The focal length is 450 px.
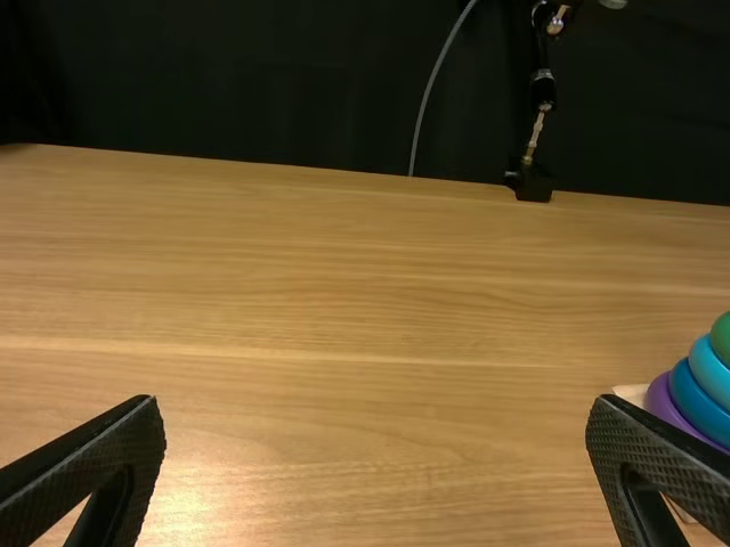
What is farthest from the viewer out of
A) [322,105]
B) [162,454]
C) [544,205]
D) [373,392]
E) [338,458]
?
[322,105]

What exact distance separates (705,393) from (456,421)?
0.137 meters

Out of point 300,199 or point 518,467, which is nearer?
point 518,467

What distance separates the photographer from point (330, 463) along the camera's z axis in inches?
9.71

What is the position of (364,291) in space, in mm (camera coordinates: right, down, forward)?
(-4, 17, 384)

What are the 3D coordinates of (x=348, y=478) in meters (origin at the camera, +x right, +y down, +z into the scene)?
(-0.011, 0.112, 0.241)

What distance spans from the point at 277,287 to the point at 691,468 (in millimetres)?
337

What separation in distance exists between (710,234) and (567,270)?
0.273 m

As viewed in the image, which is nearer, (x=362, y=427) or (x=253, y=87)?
(x=362, y=427)

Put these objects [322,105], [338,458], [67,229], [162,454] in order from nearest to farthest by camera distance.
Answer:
1. [162,454]
2. [338,458]
3. [67,229]
4. [322,105]

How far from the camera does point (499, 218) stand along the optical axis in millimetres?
537

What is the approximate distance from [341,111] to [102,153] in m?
0.321

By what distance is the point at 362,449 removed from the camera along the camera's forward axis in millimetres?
256

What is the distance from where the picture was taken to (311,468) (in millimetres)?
243

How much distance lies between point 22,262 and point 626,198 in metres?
0.723

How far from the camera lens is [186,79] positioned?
1.972 ft

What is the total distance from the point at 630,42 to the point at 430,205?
377 millimetres

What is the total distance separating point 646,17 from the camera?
23.52 inches

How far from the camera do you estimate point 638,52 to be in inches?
24.35

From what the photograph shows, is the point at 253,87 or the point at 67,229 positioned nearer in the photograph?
the point at 67,229

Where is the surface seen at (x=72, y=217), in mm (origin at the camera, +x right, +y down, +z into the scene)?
(-290, -53, 432)

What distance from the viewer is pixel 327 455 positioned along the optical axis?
0.822ft

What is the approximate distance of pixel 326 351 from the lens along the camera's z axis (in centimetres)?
31.9
